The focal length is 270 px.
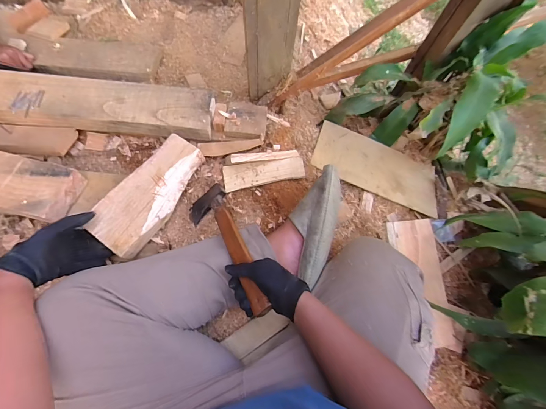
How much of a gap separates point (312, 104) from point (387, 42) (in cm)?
109.0

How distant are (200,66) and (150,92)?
27.3 cm

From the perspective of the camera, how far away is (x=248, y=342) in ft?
1.97

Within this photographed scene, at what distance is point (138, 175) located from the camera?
59.8 centimetres

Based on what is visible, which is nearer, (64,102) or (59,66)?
(64,102)

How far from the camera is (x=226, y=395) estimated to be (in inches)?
17.51

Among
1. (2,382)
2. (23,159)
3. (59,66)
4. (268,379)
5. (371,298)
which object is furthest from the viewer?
(59,66)

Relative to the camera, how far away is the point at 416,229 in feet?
2.56

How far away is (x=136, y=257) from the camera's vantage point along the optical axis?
24.07 inches

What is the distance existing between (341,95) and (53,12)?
3.610 feet

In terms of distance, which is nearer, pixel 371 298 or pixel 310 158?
pixel 371 298

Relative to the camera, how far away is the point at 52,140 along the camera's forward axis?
2.157 ft

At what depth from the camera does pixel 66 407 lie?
38.4cm

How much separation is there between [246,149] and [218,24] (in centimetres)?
63.4

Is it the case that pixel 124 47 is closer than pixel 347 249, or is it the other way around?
pixel 347 249

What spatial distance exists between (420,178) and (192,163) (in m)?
0.71

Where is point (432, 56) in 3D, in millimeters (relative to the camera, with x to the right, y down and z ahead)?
(492, -460, 837)

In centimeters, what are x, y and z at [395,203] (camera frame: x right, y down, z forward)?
(35.6, -0.4, 81.1)

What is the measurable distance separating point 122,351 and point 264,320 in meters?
0.28

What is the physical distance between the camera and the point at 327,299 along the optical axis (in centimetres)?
55.9

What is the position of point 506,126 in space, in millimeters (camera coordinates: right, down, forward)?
(607, -206, 720)

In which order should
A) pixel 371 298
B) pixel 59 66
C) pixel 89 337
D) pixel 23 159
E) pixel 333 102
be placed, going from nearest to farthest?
pixel 89 337 < pixel 371 298 < pixel 23 159 < pixel 59 66 < pixel 333 102

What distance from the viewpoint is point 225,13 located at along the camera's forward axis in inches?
39.45
